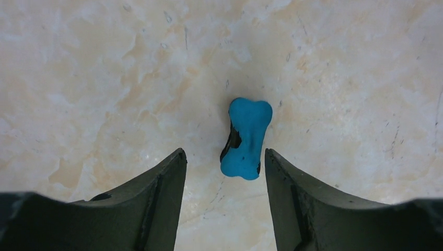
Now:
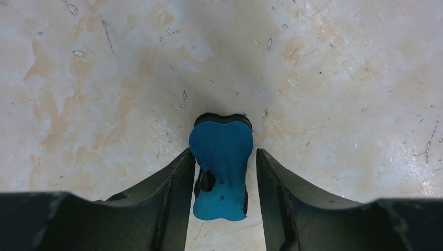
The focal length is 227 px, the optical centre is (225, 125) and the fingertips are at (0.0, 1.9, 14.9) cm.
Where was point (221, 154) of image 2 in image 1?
[248, 122]
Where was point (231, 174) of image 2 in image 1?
[253, 138]
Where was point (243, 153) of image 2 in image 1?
[264, 124]
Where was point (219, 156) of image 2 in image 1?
[247, 123]
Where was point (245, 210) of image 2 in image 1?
[258, 171]
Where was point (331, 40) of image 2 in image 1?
[328, 60]
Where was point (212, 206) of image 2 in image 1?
[235, 164]
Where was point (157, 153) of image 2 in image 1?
[199, 123]
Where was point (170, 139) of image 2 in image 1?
[210, 113]
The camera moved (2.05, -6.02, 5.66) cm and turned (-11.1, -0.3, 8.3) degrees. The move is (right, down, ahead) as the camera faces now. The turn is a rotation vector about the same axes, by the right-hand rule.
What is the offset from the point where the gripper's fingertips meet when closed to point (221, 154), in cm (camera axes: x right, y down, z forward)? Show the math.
In image 1: (248, 122)
Lens distortion: small
Without the rotation = (248, 122) rotated by (11.1, 0.3, -8.3) degrees = (246, 74)
Disparity in y = 74 - 154 = -80 px
Pixels from centre = 74 - 125 = -51 px
Depth = (focal length * move down - pixels from centre * move ahead) / disparity = (227 * (-6.02) - (-51) * 5.66) / (-80) = (-1366.54 - (-288.66)) / (-80) = -1077.88 / (-80) = 13.5 cm
Right of the camera = (x - centre x) * depth / focal length = (221 - 225) * 13.5 / 227 = -0.2 cm
Down from the camera = (y - centre y) * depth / focal length = (154 - 125) * 13.5 / 227 = 1.7 cm
Offset = (right, down, depth) - fingertips = (-0.2, 1.7, 13.5) - (0.0, 1.9, 14.9) = (-0.2, -0.2, -1.4) cm
Would the fingertips close on that exact spot? maybe
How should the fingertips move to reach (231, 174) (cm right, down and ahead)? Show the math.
In image 1: (253, 138)
Lens distortion: small
Without the rotation = (253, 138) rotated by (11.1, 0.3, -8.3) degrees = (253, 90)
Disparity in y = 90 - 174 = -84 px
Pixels from centre = 90 - 125 = -35 px
Depth = (focal length * move down - pixels from centre * move ahead) / disparity = (227 * (-6.02) - (-35) * 5.66) / (-84) = (-1366.54 - (-198.1)) / (-84) = -1168.44 / (-84) = 13.9 cm
Right of the camera = (x - centre x) * depth / focal length = (231 - 225) * 13.9 / 227 = 0.4 cm
Down from the camera = (y - centre y) * depth / focal length = (174 - 125) * 13.9 / 227 = 3.0 cm
Offset = (right, down, depth) - fingertips = (0.4, 3.0, 13.9) - (0.0, 1.9, 14.9) = (0.4, 1.1, -1.0) cm
Would the fingertips close on that exact spot? yes
